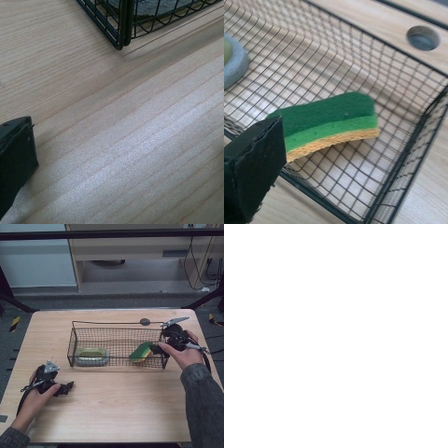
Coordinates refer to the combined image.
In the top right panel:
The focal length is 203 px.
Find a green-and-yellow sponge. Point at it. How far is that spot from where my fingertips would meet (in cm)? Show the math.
Where the fingertips would meet: pixel (372, 127), depth ~ 11.2 cm
Green-and-yellow sponge: pixel (328, 122), depth ~ 16.5 cm
Ahead = object depth - fingertip depth = 16.5 - 11.2 = 5.3 cm
Right of the fingertips ~ -3.1 cm
Down from the fingertips ~ 0.0 cm
Total distance = sqrt(ahead**2 + right**2 + down**2) = sqrt(5.3**2 + (-3.1)**2 + 0.0**2) = 6.1 cm
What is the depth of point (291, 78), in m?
0.256
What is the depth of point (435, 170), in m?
0.215
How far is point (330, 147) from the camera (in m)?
0.220
